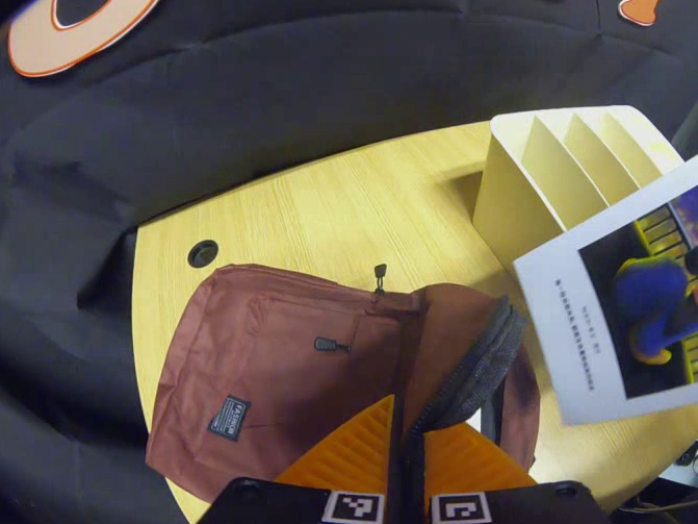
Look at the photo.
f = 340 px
> Where along the depth axis is point [451, 94], counting from the camera?
1: 73.5 centimeters
2: 49.4 centimeters
2
> Where along the depth axis is the maroon fabric schoolbag at pixel [276, 364], counting from the camera?
1: 7.4 centimeters
2: 67.7 centimeters
3: 15.4 centimeters
4: 32.3 centimeters
4
> Where along the depth axis is point [226, 312], counting from the camera?
1: 34.3 centimeters
2: 20.5 centimeters
3: 12.3 centimeters
4: 57.3 centimeters
1
> Where along the depth axis is point [522, 490], counting from the camera?
1: 5.7 centimeters
2: 2.8 centimeters
1
> Where along the depth axis is point [286, 347], counting from the camera?
1: 33.2 centimeters
2: 66.6 centimeters
3: 267.6 centimeters
4: 133.4 centimeters
1
> Where along the depth axis is point [180, 337], counting from the camera?
1: 21.7 centimeters
2: 49.2 centimeters
3: 32.7 centimeters
3
> Can you measure point [226, 312] to the maroon fabric schoolbag at pixel [276, 364]?
1: 2.8 centimeters
2: 1.6 centimeters
3: 8.4 centimeters
4: 4.9 centimeters
3
